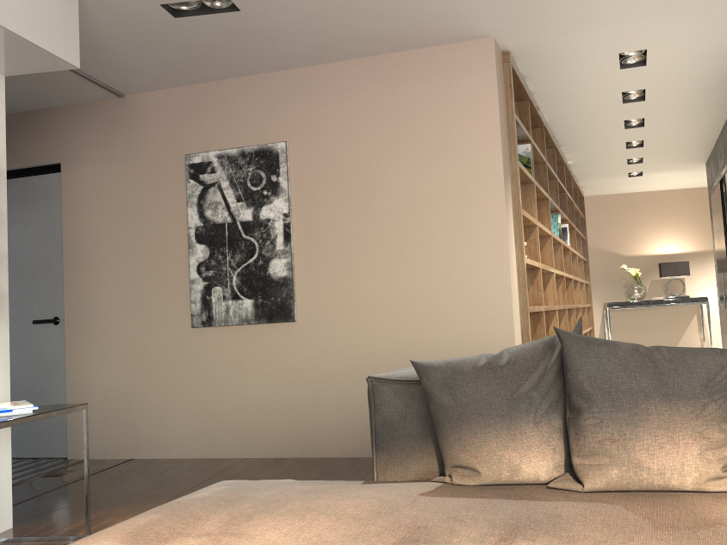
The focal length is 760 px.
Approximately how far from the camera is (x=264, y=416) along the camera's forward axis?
4.96m

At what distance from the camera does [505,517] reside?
1.55 m

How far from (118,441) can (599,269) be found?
7881 millimetres

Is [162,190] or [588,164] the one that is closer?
[162,190]

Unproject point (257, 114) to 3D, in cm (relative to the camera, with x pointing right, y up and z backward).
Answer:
(-70, 104, -506)

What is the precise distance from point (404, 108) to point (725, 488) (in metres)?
3.42

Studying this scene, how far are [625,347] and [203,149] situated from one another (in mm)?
3928

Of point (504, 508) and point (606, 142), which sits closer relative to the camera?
point (504, 508)

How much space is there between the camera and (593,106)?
616 centimetres

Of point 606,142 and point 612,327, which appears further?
point 612,327

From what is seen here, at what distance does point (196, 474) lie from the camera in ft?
14.9

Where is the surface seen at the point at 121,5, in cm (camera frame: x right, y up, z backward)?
(-122, 135, -393)

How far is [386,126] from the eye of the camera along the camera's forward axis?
186 inches

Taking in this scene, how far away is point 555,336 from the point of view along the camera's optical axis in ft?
6.40

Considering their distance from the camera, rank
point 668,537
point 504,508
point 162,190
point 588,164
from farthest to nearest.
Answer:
point 588,164, point 162,190, point 504,508, point 668,537

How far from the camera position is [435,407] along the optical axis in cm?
197

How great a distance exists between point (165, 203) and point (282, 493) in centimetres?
366

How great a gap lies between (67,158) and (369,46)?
2.42m

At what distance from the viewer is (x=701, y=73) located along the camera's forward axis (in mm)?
5366

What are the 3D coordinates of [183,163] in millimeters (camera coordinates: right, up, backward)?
(-1216, 743, -5248)

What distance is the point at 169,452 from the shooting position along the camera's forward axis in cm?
520

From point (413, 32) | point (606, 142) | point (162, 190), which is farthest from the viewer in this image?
point (606, 142)

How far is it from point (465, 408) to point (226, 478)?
2.79 metres
